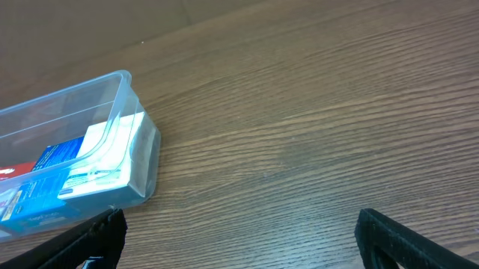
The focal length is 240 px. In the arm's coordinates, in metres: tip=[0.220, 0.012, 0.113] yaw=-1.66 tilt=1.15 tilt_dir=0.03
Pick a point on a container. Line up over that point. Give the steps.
Container: at (54, 189)
Where the gripper would land: below the picture
Error right in the picture ≈ -0.239 m
Error up in the picture ≈ 0.090 m
Picture right, in the arm's axes = (cos(yaw), sin(yaw)) = (cos(-1.66), sin(-1.66)) = (-0.089, -0.996)
Picture up, in the arm's axes = (-sin(yaw), cos(yaw)) = (0.996, -0.089)
Move = error right × picture right + error up × picture up = -0.239 × (-0.089, -0.996) + 0.090 × (0.996, -0.089) = (0.111, 0.230) m
Target = tip + move = (0.220, 0.012) + (0.111, 0.230) = (0.331, 0.242) m
Length of the move = √(0.111² + 0.230²) = 0.255 m
Lined up already (within 0.02 m)? 0.255 ≥ 0.02, so no
